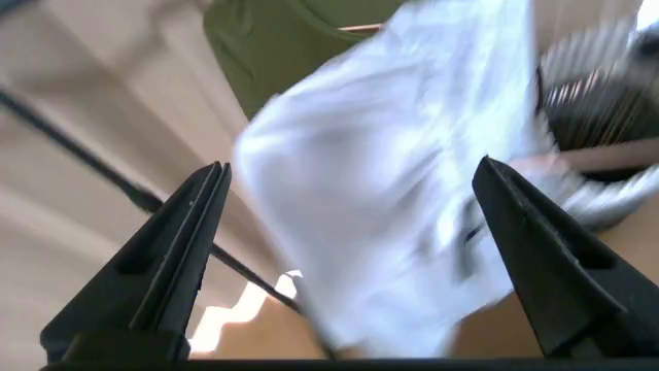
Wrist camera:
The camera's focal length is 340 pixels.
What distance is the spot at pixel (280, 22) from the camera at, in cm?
49.7 centimetres.
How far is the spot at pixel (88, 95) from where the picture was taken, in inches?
22.4 inches.
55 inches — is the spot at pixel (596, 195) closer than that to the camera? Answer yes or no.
Yes.
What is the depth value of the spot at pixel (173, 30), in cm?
54.2 centimetres.
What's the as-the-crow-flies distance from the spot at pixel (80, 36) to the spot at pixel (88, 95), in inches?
3.7 inches.
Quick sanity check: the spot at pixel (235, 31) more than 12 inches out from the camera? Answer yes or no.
Yes.
